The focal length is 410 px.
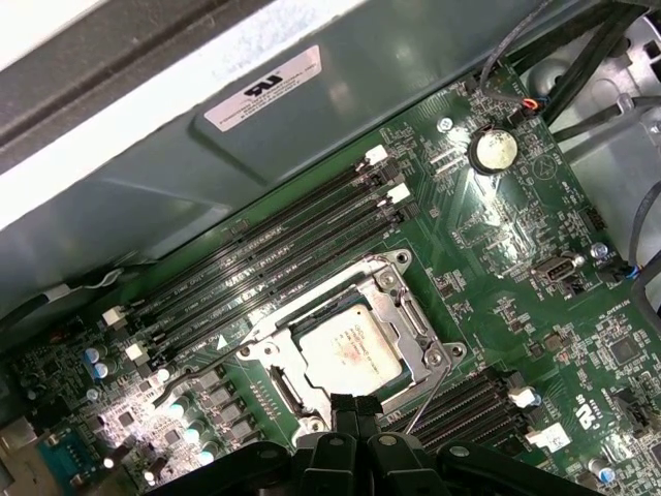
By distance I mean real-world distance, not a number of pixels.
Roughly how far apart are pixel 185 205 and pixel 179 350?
0.091 m

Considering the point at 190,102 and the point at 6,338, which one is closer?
the point at 190,102

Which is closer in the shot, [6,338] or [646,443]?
[6,338]

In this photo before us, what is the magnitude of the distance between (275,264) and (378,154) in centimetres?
7.4

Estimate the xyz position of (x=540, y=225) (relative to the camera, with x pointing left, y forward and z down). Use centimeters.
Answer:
(-10.7, 20.6, -1.4)

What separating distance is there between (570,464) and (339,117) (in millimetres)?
211

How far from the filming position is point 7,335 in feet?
0.599

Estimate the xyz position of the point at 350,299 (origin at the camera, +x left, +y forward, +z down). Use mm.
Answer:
(-10, 206, 23)

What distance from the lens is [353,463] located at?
0.328 ft

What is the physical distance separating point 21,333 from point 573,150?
0.296 metres

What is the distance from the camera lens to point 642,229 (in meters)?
0.218

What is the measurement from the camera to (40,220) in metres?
0.101

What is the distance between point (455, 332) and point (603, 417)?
9.0 cm

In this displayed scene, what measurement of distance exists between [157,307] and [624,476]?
0.849ft

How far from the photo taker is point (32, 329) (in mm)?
198

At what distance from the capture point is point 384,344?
20.3cm

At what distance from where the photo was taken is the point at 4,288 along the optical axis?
5.30 inches

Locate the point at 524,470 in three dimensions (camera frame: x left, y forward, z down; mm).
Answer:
(-47, 98, 53)

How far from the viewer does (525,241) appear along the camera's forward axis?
0.207m

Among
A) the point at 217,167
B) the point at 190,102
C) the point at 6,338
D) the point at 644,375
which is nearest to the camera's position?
the point at 190,102

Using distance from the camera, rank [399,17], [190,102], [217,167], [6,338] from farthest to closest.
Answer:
[6,338] > [217,167] > [399,17] > [190,102]

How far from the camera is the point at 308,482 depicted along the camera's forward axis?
0.090 meters

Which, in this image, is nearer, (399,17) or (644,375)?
(399,17)
